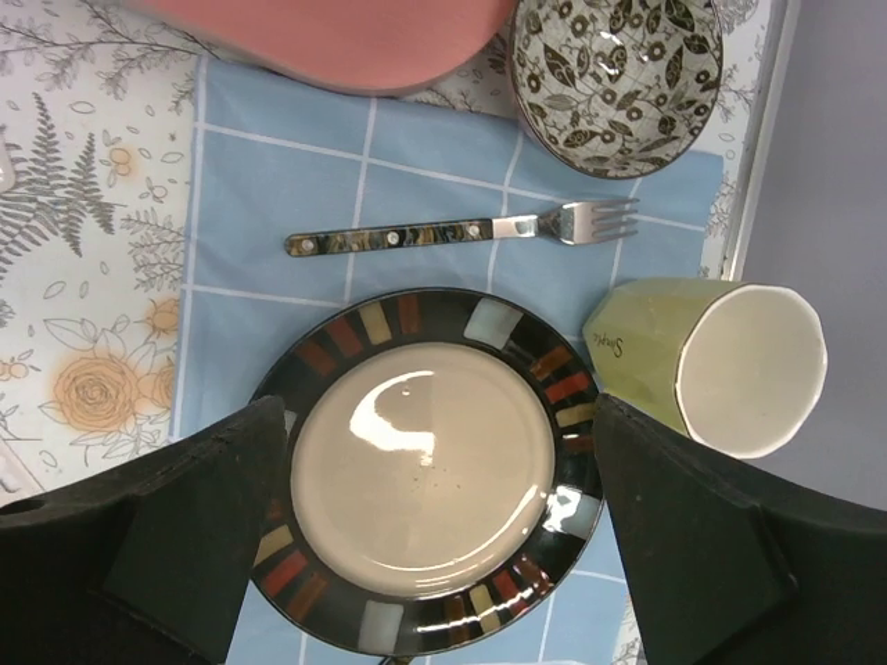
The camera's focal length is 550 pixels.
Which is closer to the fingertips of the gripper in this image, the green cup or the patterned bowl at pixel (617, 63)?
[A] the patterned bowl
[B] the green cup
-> [B] the green cup
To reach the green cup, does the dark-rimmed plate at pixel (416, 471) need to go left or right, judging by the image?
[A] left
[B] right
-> [B] right
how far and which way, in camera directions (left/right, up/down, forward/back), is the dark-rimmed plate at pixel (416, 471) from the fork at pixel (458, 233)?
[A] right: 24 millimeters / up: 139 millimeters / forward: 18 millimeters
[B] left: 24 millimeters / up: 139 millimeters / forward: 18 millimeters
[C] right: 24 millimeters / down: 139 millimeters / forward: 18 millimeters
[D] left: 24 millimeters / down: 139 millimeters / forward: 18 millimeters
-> [D] left: 24 millimeters / down: 139 millimeters / forward: 18 millimeters
